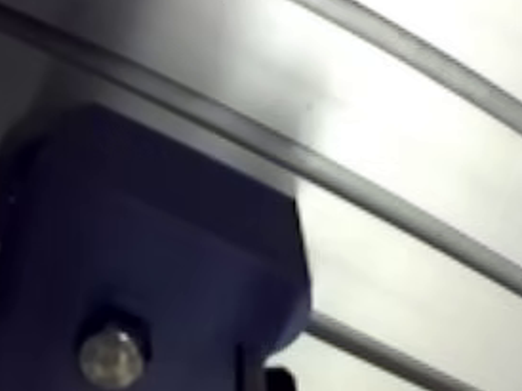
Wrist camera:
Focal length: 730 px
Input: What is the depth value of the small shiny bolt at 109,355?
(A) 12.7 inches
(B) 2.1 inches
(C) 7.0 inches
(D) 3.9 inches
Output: (C)
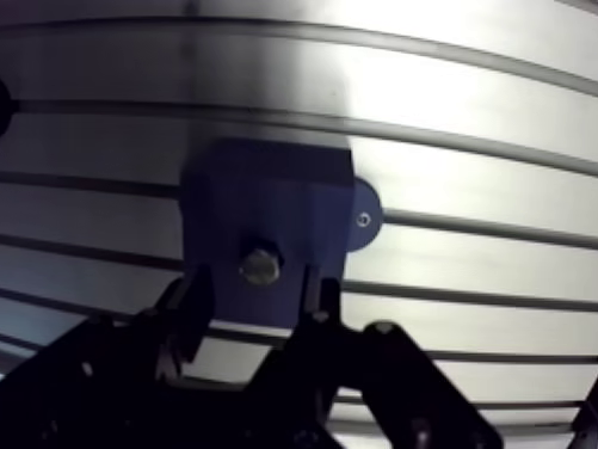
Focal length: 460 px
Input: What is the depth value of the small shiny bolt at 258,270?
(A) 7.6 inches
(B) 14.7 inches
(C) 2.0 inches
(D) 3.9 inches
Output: (A)
